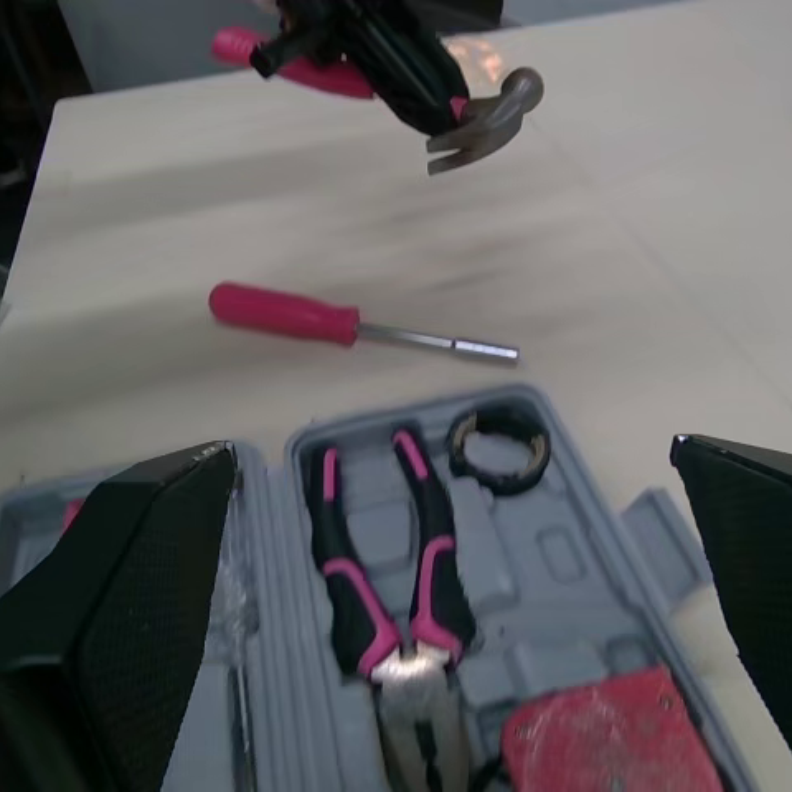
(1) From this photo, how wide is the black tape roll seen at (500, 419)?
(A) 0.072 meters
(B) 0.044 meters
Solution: (B) 0.044 meters
